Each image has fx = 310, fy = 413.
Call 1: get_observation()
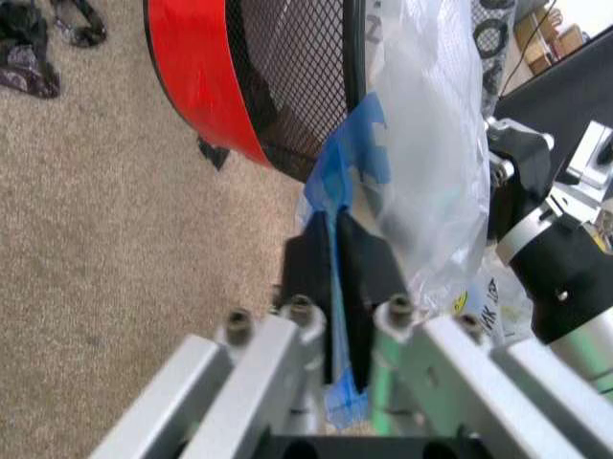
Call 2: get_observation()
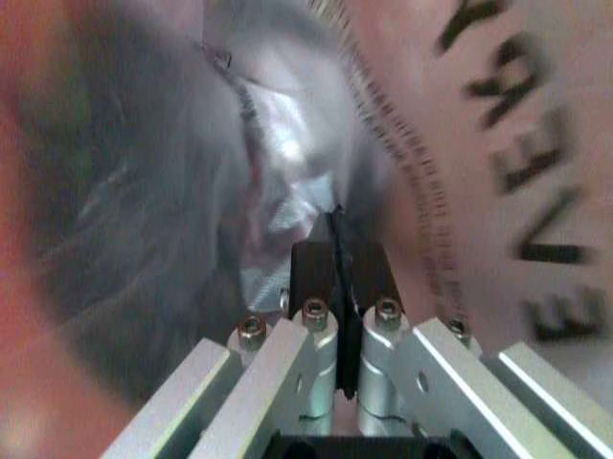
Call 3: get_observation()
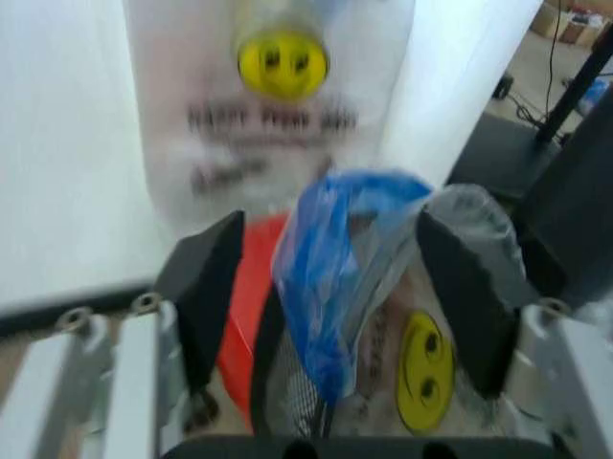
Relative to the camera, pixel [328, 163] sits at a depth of 457 mm.
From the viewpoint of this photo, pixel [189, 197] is 400 mm away.
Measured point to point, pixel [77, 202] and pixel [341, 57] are 359 mm apart.
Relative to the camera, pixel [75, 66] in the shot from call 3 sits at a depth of 311 mm.
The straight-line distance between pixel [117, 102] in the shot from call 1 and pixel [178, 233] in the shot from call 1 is 154 mm.
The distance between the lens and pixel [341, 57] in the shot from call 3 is 374 mm.
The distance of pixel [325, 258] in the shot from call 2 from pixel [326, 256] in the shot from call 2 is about 1 mm.
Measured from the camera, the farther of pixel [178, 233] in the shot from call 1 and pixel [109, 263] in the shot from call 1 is pixel [178, 233] in the shot from call 1.
